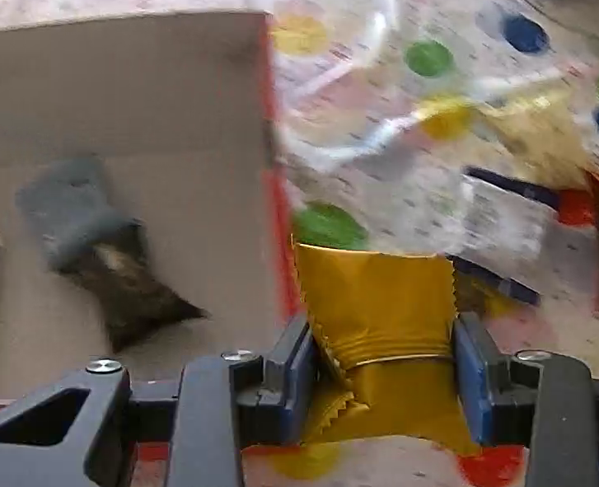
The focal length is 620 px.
Compute the depth of the dark grey packet in camera coordinates. Round it. -> That's 33cm.
What is the depth value of the gold foil snack packet seen at (381, 314)? Round it. -> Approximately 14cm.
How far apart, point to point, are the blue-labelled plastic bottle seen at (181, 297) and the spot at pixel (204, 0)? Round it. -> There isn't a blue-labelled plastic bottle in this view.
Report the depth value at the spot at pixel (178, 189). Round it. -> That's 39cm.
Tell me the distance between the camera and the spot at pixel (34, 434). Round it. -> About 9cm.
